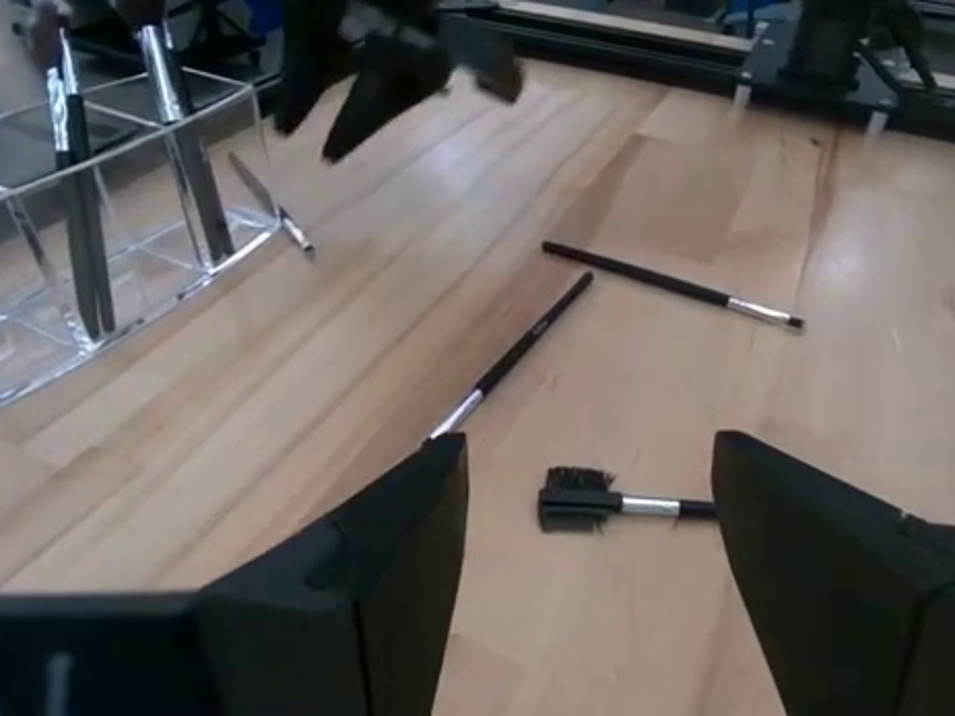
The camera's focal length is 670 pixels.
If you nudge a selection box from the silver ferrule located at column 638, row 506 to the thin black makeup brush located at column 143, row 15 on this image using arrow keys, do you press right or left?
Left
If the silver ferrule located at column 638, row 506 were pushed straight toward the thin black makeup brush located at column 143, row 15, which way would it move from the camera's view, left or right?
Left
